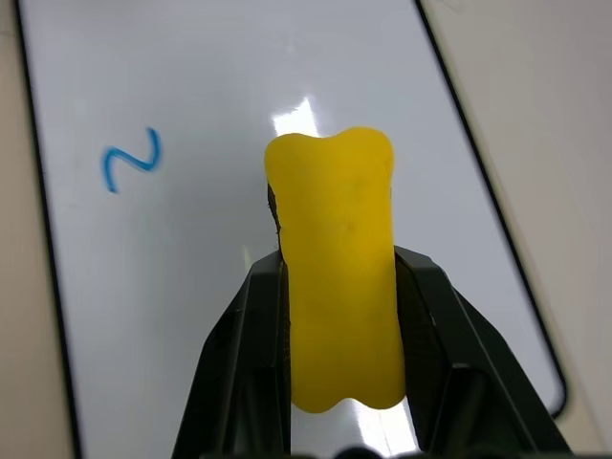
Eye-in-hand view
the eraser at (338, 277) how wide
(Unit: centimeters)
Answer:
2.4
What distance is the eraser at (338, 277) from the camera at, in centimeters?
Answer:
8.4
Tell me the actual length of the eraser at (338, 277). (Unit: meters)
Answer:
0.061
